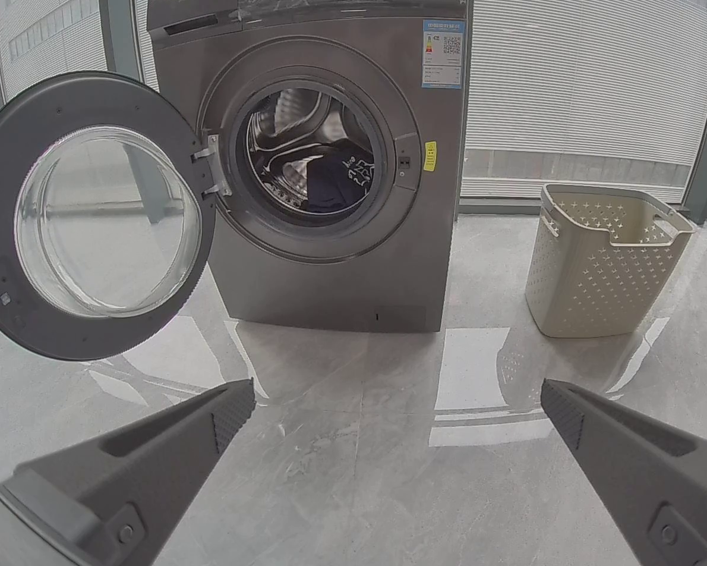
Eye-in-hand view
Of point [178, 140] and point [413, 324], the shallower in depth is point [178, 140].
From the viewpoint of this photo, point [457, 318] is 841 millimetres away.
Of point [310, 462] and point [167, 333], the one with the larger depth is point [167, 333].
